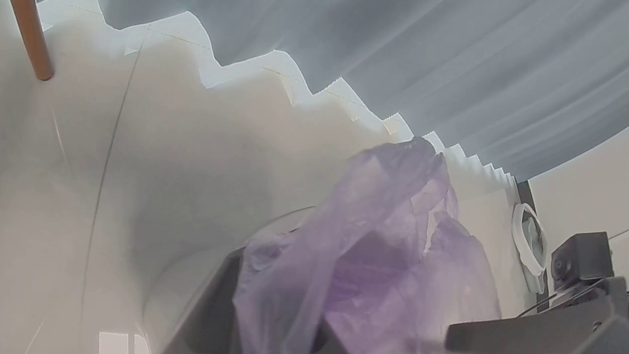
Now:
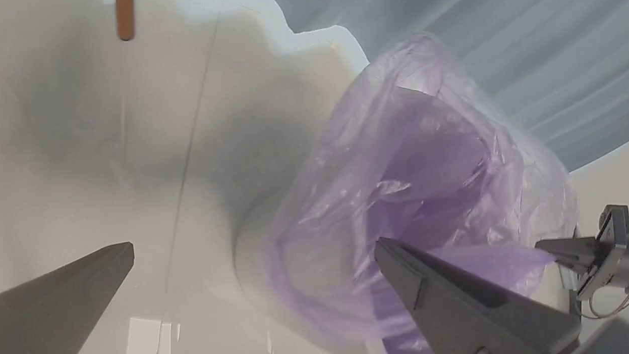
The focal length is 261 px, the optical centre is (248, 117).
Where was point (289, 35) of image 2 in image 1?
[216, 67]
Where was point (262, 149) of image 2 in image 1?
[178, 202]
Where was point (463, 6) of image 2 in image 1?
[418, 28]
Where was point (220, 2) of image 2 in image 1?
[145, 31]
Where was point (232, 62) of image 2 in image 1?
[151, 103]
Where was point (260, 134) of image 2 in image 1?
[176, 185]
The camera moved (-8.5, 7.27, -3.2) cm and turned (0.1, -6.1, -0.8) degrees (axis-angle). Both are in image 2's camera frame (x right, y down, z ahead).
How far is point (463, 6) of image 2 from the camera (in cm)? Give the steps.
In image 1: (418, 28)
Lens distortion: too large to triangulate
Estimated depth ~ 45.3 cm
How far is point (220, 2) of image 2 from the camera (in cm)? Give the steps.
In image 1: (145, 31)
Lens distortion: too large to triangulate
Estimated depth ~ 51.4 cm
